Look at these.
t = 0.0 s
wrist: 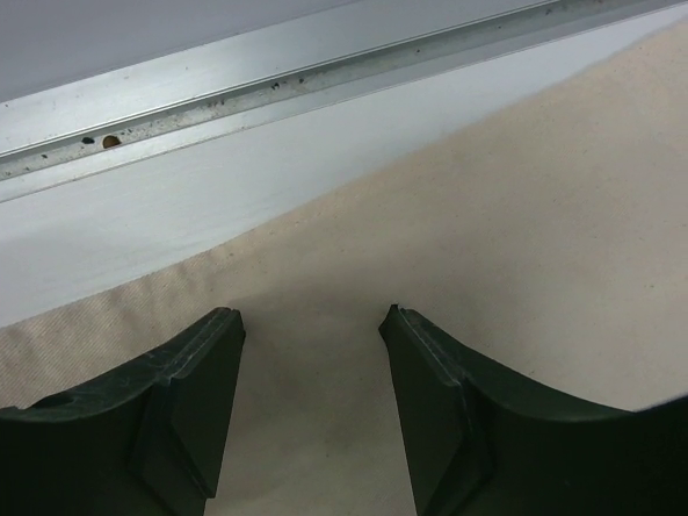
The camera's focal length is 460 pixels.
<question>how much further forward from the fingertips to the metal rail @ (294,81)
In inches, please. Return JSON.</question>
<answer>{"estimate_in": 3.2}</answer>
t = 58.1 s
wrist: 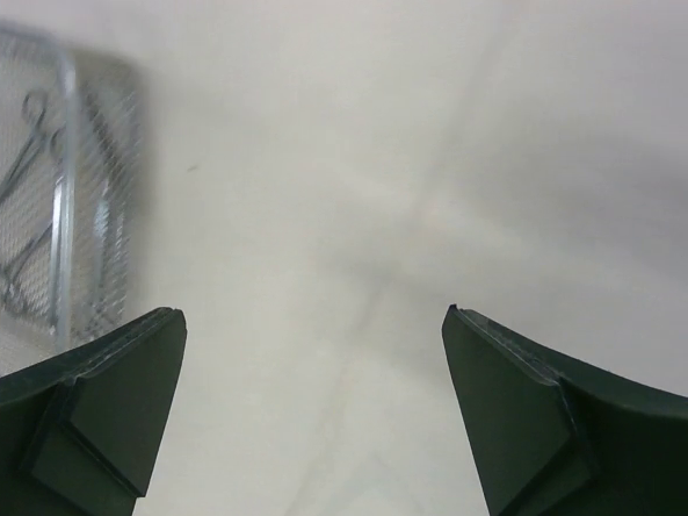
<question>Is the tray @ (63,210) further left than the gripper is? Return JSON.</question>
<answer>{"estimate": true}</answer>
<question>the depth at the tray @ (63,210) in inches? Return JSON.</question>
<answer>{"estimate_in": 10.8}</answer>
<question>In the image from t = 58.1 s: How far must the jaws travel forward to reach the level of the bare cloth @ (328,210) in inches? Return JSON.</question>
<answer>{"estimate_in": 4.8}</answer>
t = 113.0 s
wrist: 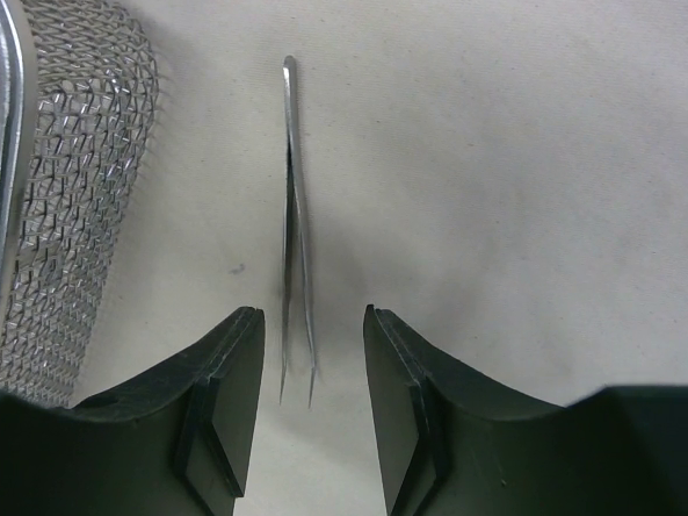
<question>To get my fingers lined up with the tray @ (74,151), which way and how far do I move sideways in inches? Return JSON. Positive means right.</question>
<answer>{"right_in": -2.3}</answer>
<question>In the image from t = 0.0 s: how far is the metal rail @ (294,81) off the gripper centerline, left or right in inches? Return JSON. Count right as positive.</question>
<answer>{"right_in": -0.2}</answer>
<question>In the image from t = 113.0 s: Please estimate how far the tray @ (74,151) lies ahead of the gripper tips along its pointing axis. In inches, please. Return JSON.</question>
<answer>{"estimate_in": 0.5}</answer>
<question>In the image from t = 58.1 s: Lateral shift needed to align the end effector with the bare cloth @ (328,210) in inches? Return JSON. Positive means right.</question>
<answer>{"right_in": 0.5}</answer>
